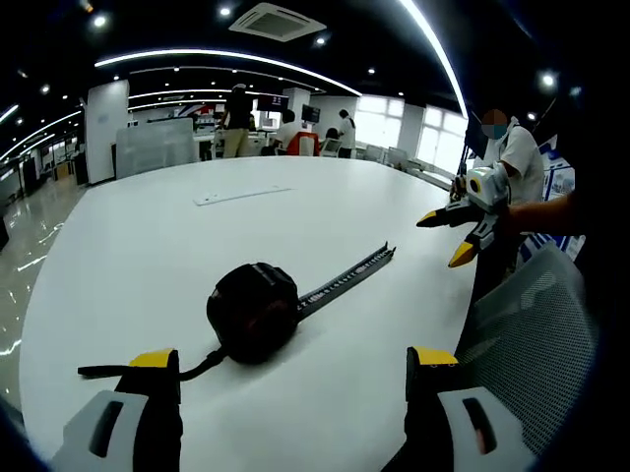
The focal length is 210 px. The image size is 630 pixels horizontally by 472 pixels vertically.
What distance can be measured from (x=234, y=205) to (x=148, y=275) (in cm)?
27.7

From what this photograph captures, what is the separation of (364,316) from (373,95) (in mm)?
6741

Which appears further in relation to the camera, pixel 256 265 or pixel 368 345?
pixel 368 345

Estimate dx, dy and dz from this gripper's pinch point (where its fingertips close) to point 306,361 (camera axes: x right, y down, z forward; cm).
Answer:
(-0.3, 5.5, 7.5)

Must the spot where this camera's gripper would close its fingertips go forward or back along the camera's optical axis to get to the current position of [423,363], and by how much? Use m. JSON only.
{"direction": "back", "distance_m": 0.038}

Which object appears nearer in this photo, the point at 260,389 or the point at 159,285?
the point at 260,389

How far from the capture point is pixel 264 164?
2.848 feet

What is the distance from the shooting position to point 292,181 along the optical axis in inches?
26.70

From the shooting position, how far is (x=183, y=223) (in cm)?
37.9

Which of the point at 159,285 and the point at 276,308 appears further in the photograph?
the point at 159,285

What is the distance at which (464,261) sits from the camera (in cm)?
26.3

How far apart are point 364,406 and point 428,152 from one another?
579.8 cm

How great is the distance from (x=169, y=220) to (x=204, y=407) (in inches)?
15.27

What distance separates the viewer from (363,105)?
199.19 inches

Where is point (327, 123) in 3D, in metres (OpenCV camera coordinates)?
(0.698, -4.114, 5.913)

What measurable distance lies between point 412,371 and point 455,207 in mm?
338

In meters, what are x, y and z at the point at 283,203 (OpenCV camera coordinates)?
(-0.055, -0.115, 0.511)

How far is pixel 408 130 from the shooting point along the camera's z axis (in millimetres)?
4439

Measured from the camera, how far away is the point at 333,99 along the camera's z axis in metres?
5.55

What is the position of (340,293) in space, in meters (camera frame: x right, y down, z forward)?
(0.046, 0.060, 0.275)

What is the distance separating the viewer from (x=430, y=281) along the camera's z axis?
1.027 ft

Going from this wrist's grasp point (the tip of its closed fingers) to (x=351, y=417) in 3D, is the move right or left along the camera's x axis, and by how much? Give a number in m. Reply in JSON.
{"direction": "right", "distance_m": 0.038}

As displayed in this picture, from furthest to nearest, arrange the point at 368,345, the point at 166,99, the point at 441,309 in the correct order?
the point at 166,99 > the point at 441,309 > the point at 368,345

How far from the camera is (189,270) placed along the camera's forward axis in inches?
10.77

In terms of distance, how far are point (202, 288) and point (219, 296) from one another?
112mm

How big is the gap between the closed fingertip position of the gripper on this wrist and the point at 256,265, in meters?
0.09

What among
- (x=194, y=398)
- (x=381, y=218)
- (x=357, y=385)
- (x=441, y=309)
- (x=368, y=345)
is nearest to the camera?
(x=194, y=398)
